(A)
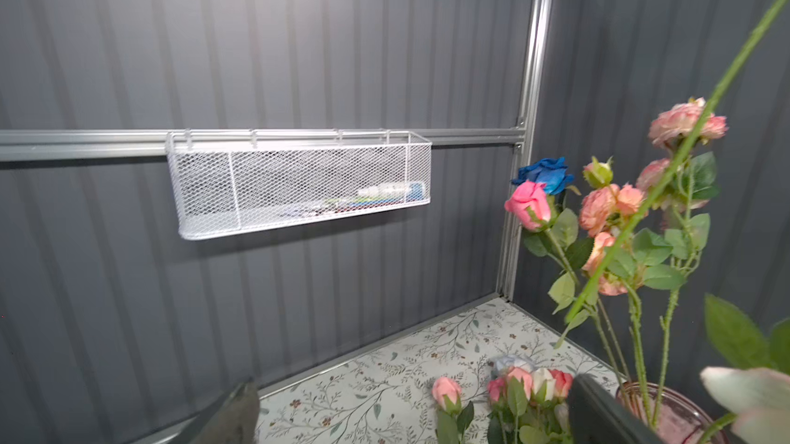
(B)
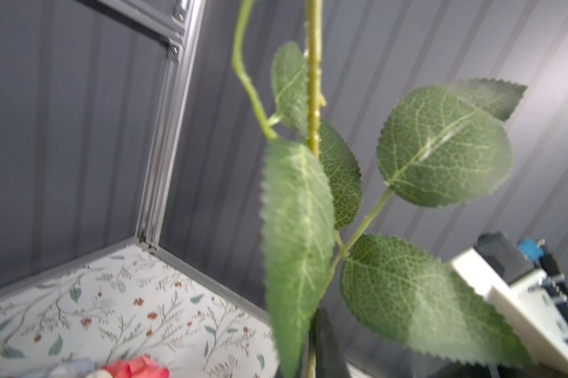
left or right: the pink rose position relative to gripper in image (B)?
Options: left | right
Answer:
left
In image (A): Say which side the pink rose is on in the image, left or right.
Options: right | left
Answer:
right
